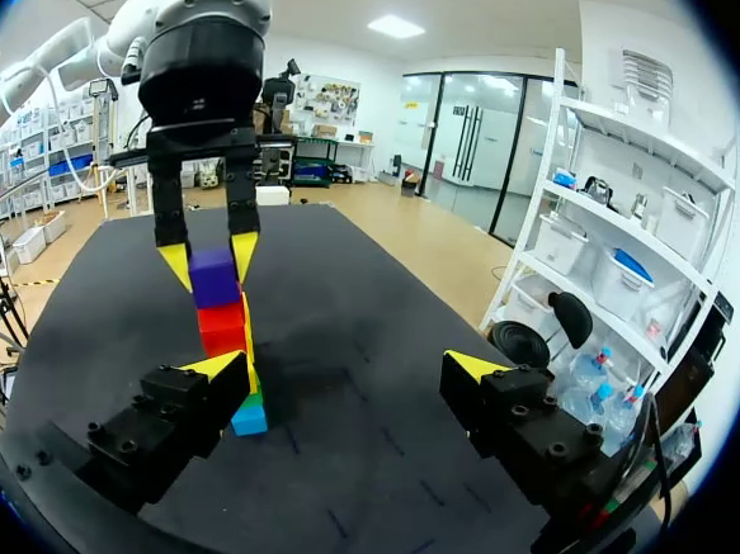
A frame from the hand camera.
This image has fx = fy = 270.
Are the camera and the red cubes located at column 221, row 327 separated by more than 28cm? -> No.
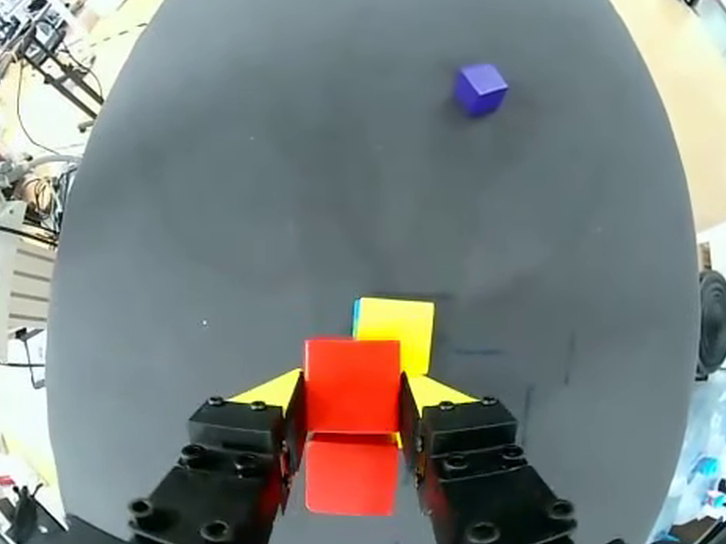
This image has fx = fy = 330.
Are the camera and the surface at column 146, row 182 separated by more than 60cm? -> No.
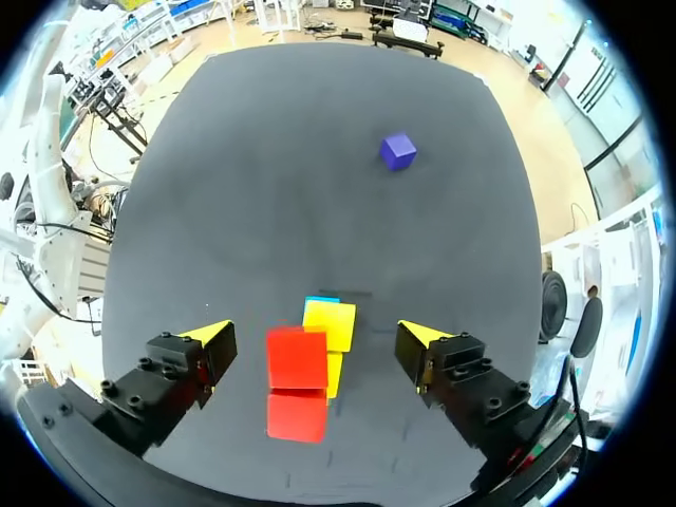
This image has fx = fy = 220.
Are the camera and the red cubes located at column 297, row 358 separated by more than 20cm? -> No.
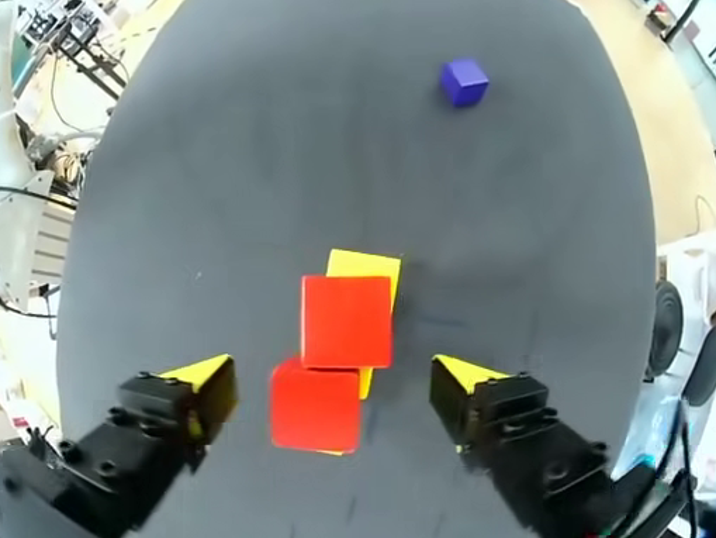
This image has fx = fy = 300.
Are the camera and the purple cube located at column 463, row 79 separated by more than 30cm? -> No.
